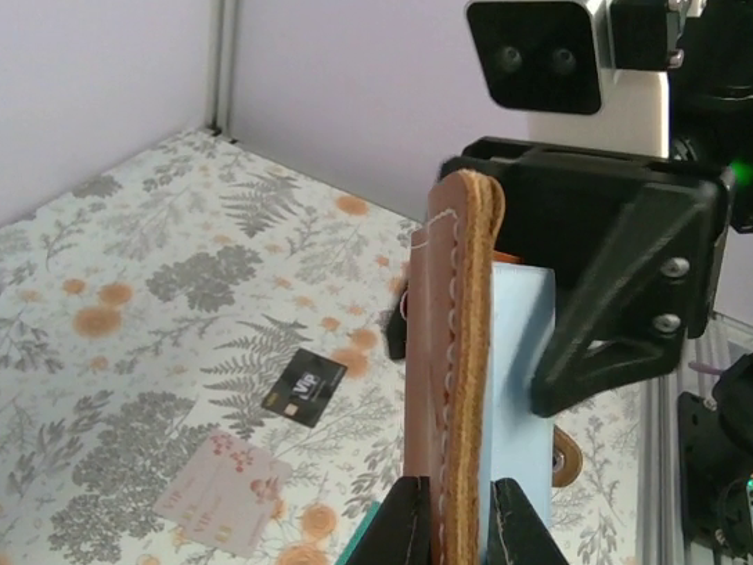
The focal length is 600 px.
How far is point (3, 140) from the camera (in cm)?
57.8
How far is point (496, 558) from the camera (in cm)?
6.9
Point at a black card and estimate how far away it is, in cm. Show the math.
Location: (312, 375)
Endpoints: (281, 374), (328, 400)
Apparent span = √((328 − 281)² + (400 − 374)²) = 54 px
True span ≈ 5.2 cm
Depth = focal length × true span ÷ apparent span = 600 × 5.2 ÷ 54 = 57.8 cm
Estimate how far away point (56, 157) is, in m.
0.65
